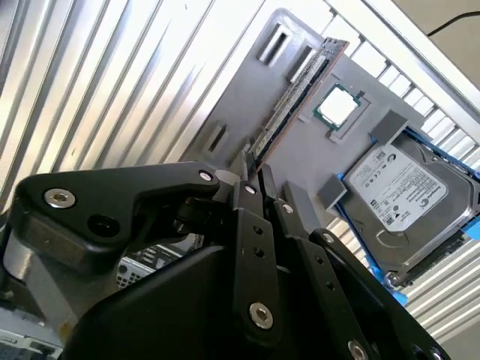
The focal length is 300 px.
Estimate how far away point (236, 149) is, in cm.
33.7
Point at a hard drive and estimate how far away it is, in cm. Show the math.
Location: (409, 202)
Edge pixels: (360, 236), (457, 166)
Size in pixels = √((457 − 360)² + (236 − 166)²) = 120 px
Real size ≈ 10.1 cm
Distance from the camera = focal length × real size / size in pixels = 300 × 10.1 / 120 = 25.2 cm
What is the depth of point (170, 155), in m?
0.35
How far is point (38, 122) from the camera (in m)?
0.32
